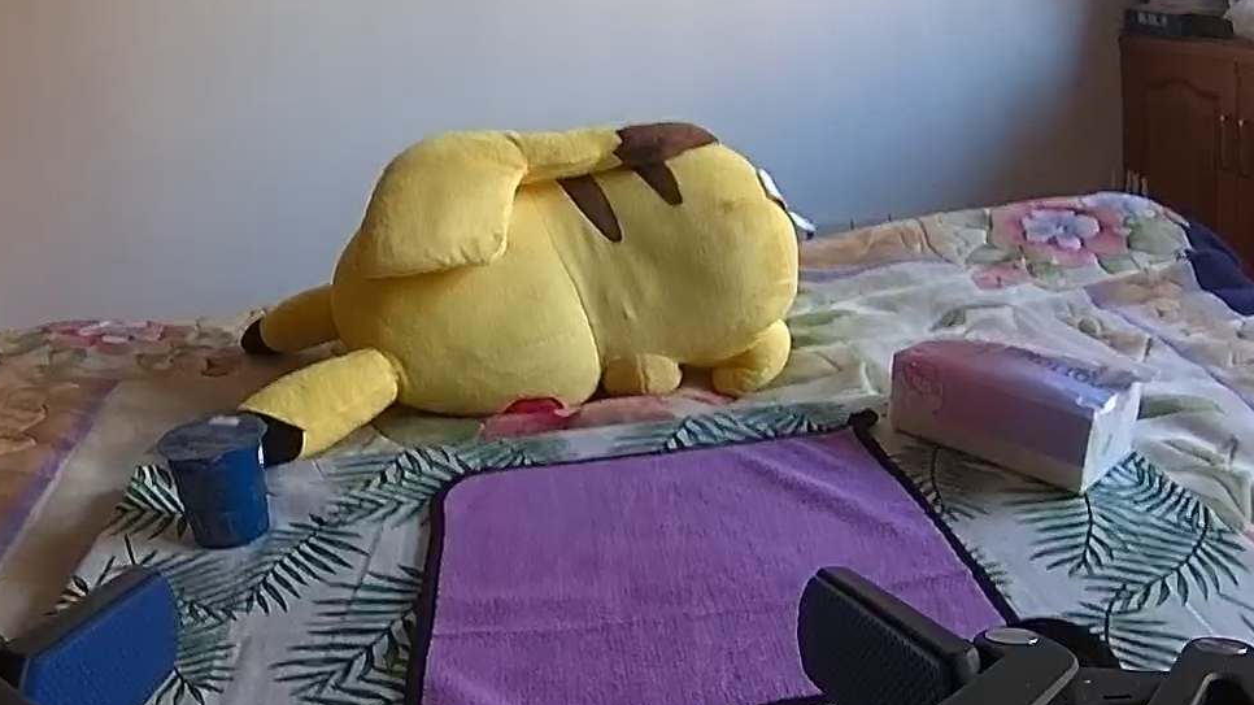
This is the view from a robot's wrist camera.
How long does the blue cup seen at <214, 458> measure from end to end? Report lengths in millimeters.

My estimate is 79 millimeters.

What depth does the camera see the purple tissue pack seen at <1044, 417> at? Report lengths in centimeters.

Its depth is about 49.7 centimeters.

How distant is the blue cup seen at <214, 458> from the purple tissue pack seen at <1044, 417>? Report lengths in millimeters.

I get 478 millimeters.

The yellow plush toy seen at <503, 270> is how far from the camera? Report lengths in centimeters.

Estimated at 71.5 centimeters.

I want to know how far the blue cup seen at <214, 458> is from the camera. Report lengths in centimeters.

The blue cup seen at <214, 458> sits about 52.8 centimeters away.

